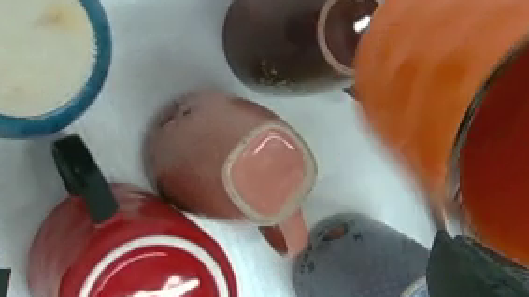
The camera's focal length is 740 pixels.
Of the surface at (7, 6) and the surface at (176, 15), the surface at (176, 15) is lower.
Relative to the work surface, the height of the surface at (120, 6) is 0.0cm.
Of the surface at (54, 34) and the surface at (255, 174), the surface at (54, 34) is lower.
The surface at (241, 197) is 8.7cm above the work surface.
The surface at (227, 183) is 8.7cm above the work surface.
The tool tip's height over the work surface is 24.6cm.
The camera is 38.3cm above the work surface.
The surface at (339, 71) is 8.4cm above the work surface.
